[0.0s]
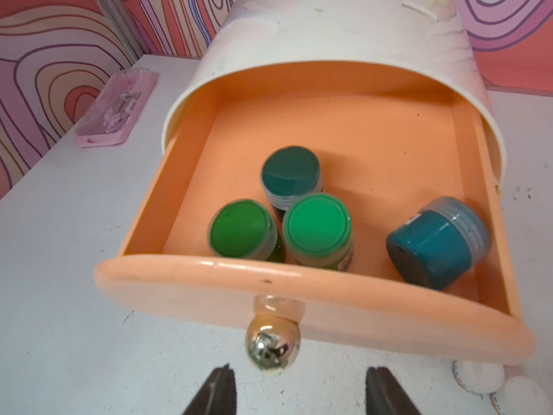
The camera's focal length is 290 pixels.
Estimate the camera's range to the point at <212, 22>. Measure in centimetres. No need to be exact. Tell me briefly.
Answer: About 65 cm from the camera.
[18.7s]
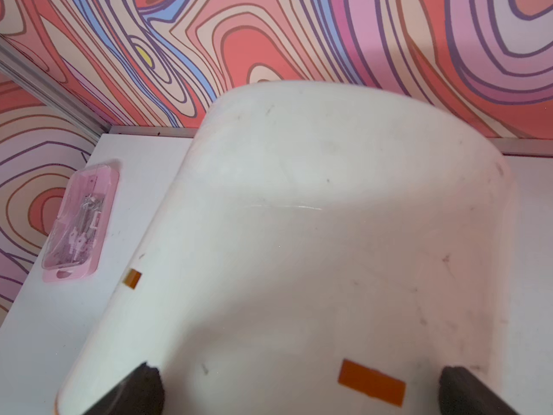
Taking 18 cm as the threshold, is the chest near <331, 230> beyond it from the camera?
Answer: no
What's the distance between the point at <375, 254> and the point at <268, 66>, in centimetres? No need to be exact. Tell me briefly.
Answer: roughly 36 cm
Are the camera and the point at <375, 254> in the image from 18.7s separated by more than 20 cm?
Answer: no
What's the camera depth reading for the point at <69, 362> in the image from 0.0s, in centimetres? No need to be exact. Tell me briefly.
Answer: Roughly 37 cm from the viewpoint.
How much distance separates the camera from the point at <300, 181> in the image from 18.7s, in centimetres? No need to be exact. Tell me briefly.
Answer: Close to 12 cm.
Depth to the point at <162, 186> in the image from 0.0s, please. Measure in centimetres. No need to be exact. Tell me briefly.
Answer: It's about 19 cm away.
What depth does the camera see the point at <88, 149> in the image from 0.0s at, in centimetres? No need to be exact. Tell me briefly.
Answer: Estimated at 60 cm.
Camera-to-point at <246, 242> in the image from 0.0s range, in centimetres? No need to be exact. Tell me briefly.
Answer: It's about 15 cm away.
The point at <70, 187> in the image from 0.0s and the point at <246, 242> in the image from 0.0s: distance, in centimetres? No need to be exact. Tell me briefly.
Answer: 53 cm
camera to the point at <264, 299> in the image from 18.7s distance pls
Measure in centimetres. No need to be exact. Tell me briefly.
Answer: It's about 10 cm away.
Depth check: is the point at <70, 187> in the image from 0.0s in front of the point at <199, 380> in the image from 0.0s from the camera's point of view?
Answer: no
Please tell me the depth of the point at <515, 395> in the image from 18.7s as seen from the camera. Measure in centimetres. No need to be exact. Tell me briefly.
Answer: Maybe 24 cm.
